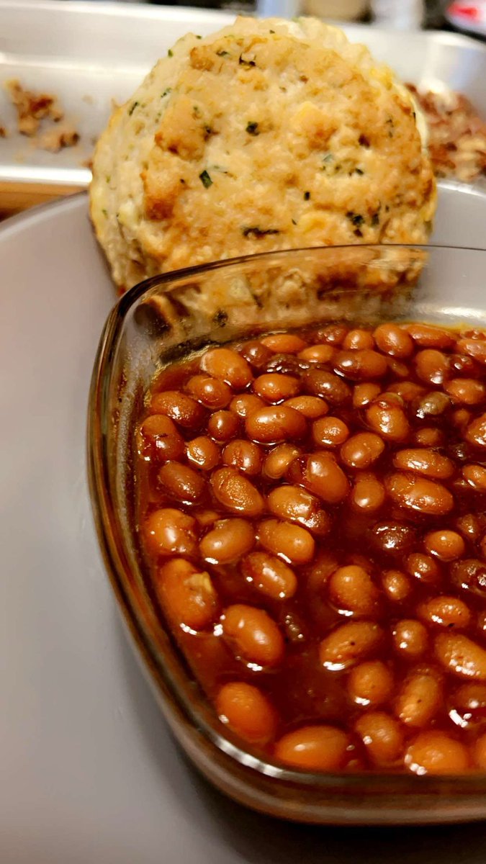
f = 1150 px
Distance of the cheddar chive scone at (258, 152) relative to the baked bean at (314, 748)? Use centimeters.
Somewhere around 12.9 cm.
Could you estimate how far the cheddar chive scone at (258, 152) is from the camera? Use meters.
The depth is 0.248 m.
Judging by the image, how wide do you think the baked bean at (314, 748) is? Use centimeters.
That'd be about 0.7 cm.
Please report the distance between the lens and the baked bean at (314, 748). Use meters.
It's roughly 0.182 m from the lens.
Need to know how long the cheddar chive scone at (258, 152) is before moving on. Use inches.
It comes to about 2.8 in.
